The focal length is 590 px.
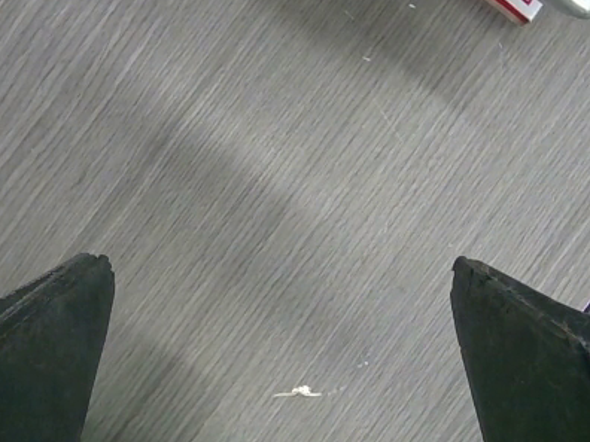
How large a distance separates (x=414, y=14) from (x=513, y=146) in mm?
83

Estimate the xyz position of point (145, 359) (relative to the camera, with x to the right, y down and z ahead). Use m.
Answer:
(-0.072, 0.066, 0.282)

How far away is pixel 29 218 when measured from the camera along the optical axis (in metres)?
0.268

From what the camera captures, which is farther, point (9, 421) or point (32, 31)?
point (32, 31)

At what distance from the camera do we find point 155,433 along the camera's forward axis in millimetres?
287

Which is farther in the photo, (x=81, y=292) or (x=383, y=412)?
(x=383, y=412)

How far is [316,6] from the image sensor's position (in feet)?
0.904

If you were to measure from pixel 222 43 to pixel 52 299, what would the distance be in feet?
0.616

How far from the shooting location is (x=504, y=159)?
0.296m

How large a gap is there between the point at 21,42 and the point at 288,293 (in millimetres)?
170

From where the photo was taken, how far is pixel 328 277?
0.953ft

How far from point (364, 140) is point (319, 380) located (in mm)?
121

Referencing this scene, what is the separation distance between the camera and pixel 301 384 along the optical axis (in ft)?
0.966

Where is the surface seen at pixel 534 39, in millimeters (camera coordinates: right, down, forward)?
(121, -92, 292)

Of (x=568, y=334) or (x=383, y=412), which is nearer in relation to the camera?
(x=568, y=334)

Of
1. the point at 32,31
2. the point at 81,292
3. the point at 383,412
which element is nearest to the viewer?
the point at 81,292

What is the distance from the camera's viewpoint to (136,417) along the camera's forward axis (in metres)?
0.285

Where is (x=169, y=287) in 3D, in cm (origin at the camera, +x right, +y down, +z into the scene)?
(-6.0, 3.2, 28.0)

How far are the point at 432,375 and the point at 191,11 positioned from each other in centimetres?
21.6

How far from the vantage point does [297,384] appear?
11.58 inches

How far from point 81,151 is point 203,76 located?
0.066m

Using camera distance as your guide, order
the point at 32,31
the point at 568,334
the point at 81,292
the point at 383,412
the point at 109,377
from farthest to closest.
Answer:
the point at 383,412 > the point at 109,377 > the point at 32,31 > the point at 81,292 > the point at 568,334

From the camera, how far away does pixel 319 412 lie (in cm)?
29.7
